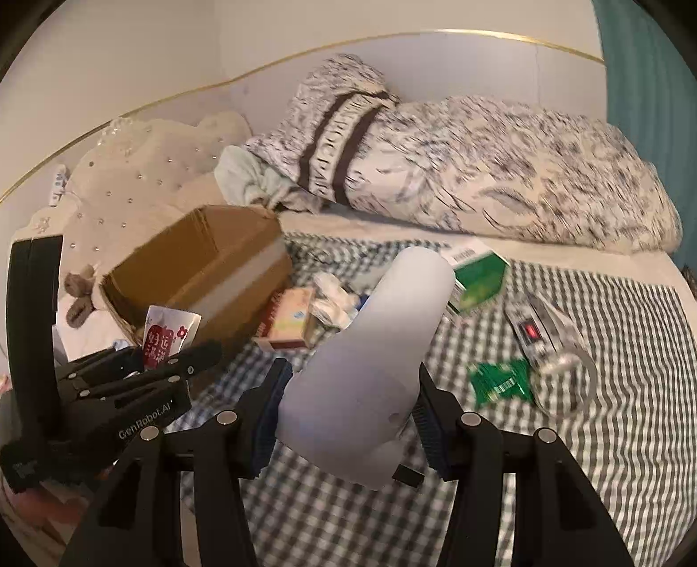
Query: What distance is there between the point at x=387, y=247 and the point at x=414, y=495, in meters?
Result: 0.423 meters
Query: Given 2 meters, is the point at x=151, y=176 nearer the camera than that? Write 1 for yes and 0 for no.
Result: 1
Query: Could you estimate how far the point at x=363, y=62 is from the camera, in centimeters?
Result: 81.6 centimeters
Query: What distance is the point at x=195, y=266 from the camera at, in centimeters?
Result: 50.3 centimeters
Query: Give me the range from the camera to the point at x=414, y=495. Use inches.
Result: 7.7 inches
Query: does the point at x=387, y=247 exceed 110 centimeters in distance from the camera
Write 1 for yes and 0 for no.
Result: 0
